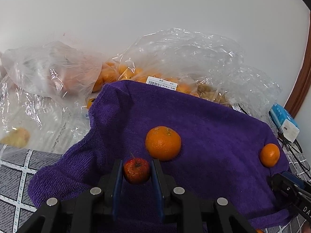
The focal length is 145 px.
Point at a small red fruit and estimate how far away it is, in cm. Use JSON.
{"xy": [136, 171], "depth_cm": 10.3}
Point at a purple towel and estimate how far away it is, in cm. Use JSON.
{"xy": [221, 127], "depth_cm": 23.2}
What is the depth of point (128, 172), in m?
0.104
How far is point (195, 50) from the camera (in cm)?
27.2
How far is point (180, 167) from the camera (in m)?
0.159
